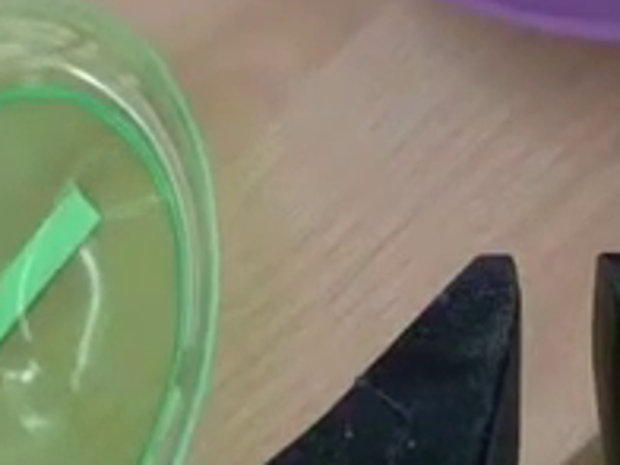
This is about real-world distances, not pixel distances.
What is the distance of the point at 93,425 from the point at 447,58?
0.11 metres

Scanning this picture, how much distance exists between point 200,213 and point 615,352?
14.7 cm

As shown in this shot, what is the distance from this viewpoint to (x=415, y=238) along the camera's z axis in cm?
19.8

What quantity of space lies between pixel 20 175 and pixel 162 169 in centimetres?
4.3

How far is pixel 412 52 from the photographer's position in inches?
8.15

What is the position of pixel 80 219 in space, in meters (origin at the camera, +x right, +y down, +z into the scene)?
(-0.051, -0.003, 0.245)

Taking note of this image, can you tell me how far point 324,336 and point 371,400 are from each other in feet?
0.42

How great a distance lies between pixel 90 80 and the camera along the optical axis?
0.838 ft

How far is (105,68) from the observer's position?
10.00 inches

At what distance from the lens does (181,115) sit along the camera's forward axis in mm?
238

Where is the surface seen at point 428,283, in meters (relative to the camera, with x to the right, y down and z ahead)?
(0.023, 0.009, 0.195)

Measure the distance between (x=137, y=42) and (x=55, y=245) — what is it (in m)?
0.05

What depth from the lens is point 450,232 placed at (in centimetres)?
19.4

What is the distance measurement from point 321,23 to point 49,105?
0.08 metres

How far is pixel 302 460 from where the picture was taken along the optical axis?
0.07 metres

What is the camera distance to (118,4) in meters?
0.26

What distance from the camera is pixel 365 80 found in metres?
0.21

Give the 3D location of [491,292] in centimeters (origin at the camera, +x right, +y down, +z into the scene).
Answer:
(1.7, 0.5, 9.4)
